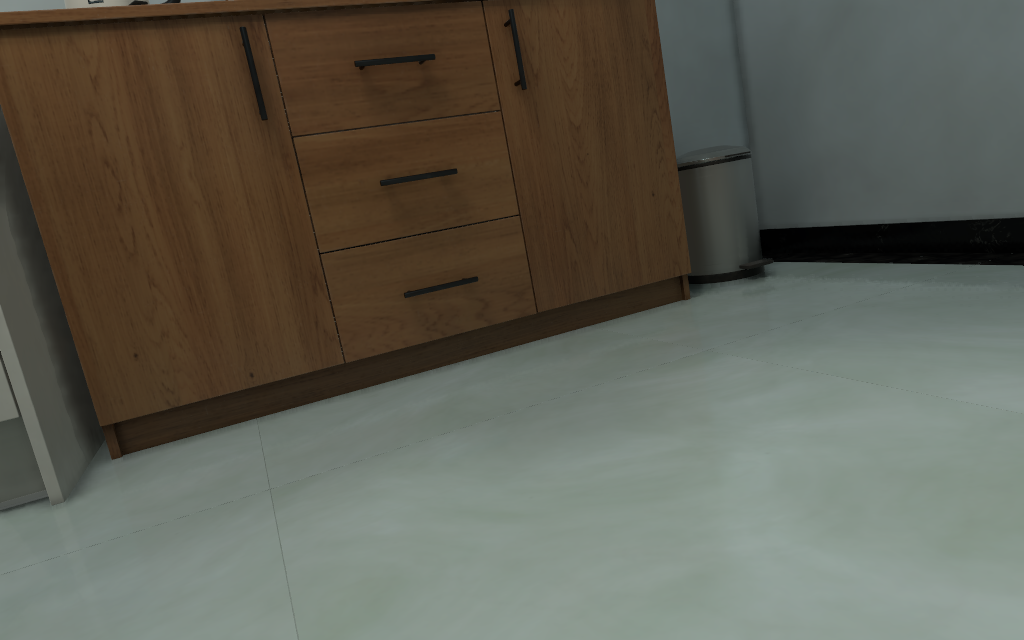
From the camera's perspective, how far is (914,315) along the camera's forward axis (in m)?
1.22

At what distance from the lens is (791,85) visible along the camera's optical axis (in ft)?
6.78

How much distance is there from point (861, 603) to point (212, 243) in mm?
1196

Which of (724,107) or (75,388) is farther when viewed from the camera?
(724,107)

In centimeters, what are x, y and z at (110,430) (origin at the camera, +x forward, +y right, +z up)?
(124.2, -76.1, -20.9)

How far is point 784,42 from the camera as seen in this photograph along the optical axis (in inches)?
80.78

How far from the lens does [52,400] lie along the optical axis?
1127 mm

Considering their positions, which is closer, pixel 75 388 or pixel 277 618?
pixel 277 618

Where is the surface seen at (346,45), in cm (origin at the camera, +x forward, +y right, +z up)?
(132.9, -33.5, 55.6)

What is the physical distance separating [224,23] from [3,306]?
2.076 ft

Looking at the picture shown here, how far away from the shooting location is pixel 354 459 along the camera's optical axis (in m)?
1.01

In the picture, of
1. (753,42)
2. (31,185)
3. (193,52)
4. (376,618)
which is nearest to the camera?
(376,618)

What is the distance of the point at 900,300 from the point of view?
1.34 m

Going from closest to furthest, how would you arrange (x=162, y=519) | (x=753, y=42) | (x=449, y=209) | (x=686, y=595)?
(x=686, y=595)
(x=162, y=519)
(x=449, y=209)
(x=753, y=42)

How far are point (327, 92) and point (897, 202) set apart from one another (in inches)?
60.93

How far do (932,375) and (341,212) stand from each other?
42.50 inches

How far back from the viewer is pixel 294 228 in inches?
52.01

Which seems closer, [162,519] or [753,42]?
[162,519]

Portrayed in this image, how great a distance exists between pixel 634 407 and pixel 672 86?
1.48 m

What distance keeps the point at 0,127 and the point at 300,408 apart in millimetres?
771

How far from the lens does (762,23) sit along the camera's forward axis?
6.924ft

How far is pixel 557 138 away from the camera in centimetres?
153.5

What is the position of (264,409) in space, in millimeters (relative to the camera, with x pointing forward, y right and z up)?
(1361, -514, -186)
